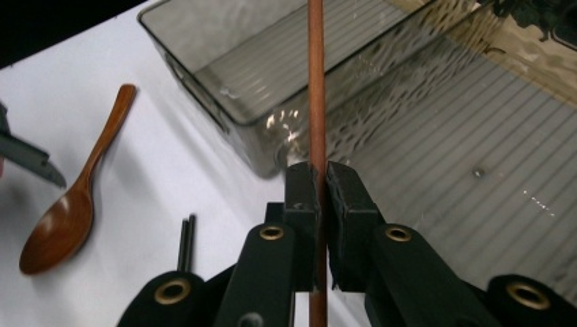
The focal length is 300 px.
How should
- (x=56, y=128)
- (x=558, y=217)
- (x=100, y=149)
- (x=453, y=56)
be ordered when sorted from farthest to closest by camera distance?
1. (x=56, y=128)
2. (x=100, y=149)
3. (x=453, y=56)
4. (x=558, y=217)

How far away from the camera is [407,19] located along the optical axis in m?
0.204

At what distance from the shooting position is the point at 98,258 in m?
0.220

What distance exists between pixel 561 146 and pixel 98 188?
37.5 cm

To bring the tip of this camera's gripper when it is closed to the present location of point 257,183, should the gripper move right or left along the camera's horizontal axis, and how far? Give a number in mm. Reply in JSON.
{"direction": "left", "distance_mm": 33}

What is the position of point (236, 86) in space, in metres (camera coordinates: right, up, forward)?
(-0.051, 0.077, 0.290)

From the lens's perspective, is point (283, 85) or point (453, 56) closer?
point (453, 56)

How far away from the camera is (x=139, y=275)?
8.32 inches

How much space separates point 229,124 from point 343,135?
78 millimetres

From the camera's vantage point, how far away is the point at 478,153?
231 mm

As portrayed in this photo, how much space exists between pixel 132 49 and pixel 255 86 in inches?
6.26

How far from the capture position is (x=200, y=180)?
24.4cm

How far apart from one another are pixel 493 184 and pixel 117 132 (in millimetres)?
321

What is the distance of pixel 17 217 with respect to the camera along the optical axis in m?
0.243

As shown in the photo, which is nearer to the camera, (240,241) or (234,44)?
(240,241)

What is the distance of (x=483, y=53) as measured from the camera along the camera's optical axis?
28.1 centimetres

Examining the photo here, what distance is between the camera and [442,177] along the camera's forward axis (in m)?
0.224

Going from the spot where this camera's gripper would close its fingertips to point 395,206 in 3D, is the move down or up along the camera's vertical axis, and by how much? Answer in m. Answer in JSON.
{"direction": "down", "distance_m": 0.022}

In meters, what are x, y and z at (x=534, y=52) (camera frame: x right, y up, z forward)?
(0.217, 0.099, 0.258)

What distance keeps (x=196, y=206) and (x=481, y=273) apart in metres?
0.206

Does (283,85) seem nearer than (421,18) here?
No

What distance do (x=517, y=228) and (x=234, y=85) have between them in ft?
0.851

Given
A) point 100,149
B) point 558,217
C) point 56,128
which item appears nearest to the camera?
point 558,217

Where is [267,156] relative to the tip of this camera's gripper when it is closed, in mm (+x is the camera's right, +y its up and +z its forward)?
(-23, 14, 93)

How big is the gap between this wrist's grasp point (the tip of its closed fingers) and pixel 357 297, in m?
0.115

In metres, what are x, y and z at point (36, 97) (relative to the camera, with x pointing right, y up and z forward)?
(-0.265, 0.071, 0.308)

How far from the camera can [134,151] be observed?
264 millimetres
